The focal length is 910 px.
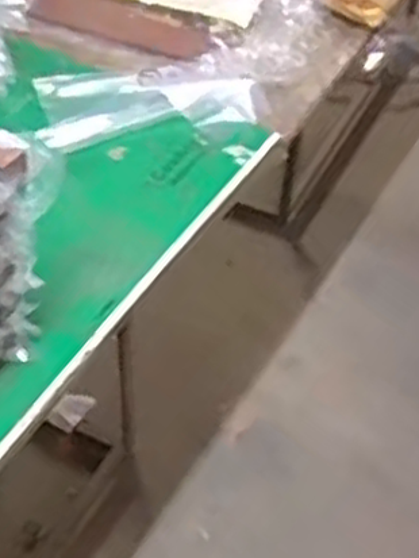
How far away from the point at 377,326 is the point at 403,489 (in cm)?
29.7

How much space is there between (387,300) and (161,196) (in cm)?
72.2

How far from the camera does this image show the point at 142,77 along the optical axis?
1.219 m

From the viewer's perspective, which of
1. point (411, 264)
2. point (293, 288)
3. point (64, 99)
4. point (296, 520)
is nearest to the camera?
point (64, 99)

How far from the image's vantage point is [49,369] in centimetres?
91.6

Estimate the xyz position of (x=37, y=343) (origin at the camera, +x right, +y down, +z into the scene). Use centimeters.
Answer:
(-17.5, 6.6, 91.1)

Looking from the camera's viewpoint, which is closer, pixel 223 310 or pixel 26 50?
pixel 26 50

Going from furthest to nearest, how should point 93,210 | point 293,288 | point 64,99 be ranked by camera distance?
point 293,288 → point 64,99 → point 93,210

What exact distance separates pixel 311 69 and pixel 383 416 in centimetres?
65.4

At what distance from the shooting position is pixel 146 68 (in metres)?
1.284

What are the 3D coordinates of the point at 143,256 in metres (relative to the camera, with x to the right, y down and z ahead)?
(-0.074, -0.025, 1.019)

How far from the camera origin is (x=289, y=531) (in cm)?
150.9

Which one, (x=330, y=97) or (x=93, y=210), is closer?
(x=93, y=210)

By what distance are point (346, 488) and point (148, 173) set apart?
738 mm

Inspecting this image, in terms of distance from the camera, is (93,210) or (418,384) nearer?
(93,210)

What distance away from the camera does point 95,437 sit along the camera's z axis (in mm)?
1508

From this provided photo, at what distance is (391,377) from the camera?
163.1 cm

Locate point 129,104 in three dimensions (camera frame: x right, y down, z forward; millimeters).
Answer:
(-107, -229, 1214)

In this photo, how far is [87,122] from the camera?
1206mm

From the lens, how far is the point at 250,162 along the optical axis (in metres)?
1.108

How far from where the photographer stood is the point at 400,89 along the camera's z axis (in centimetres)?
217.4

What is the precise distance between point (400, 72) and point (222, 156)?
1.161 meters

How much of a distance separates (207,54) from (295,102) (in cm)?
15.1
